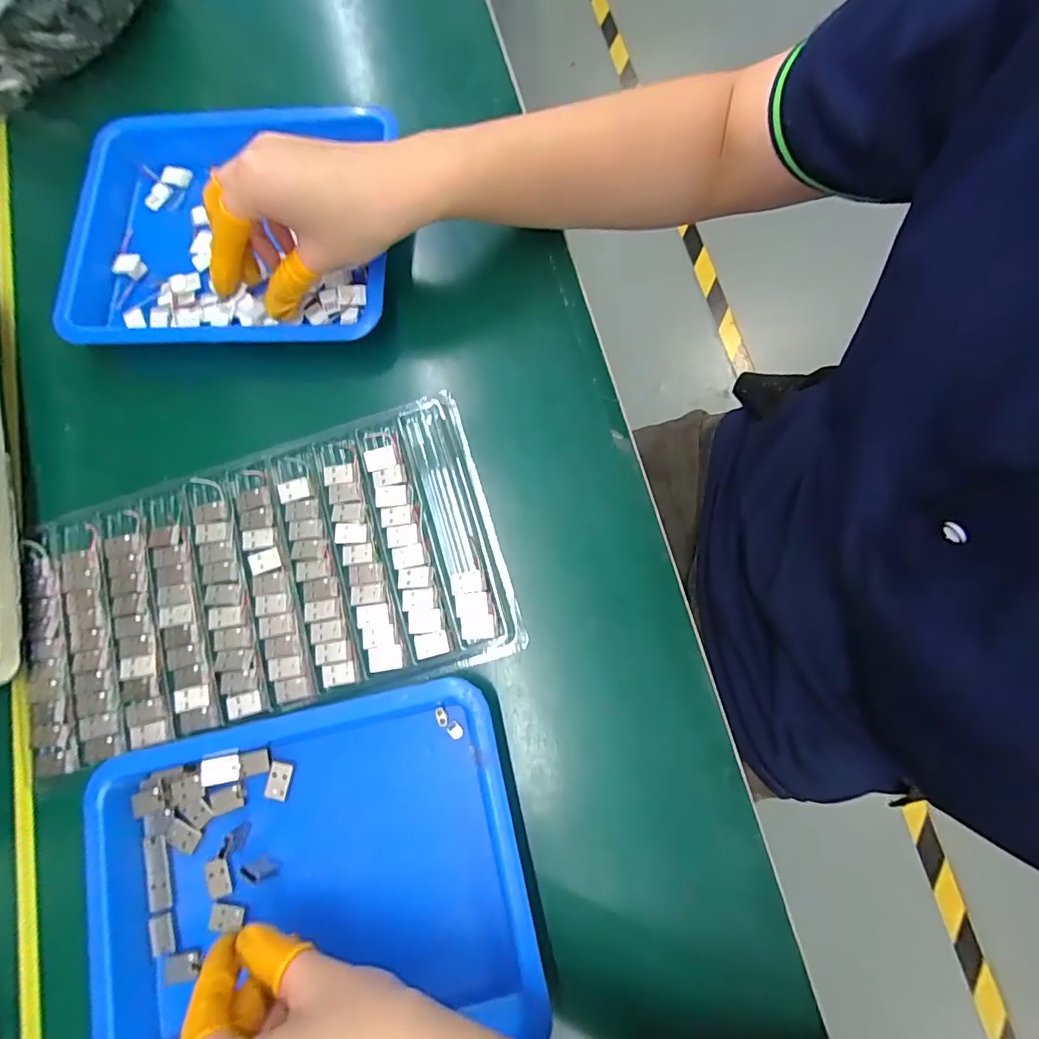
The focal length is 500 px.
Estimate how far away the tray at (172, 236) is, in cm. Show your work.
Edge pixels: (64, 260), (385, 260)
True size ~ 22.0 cm
Size in pixels = 385 - 64 = 321 px
Distance = focal length * true size / size in pixels = 500 * 22.0 / 321 = 34.3 cm
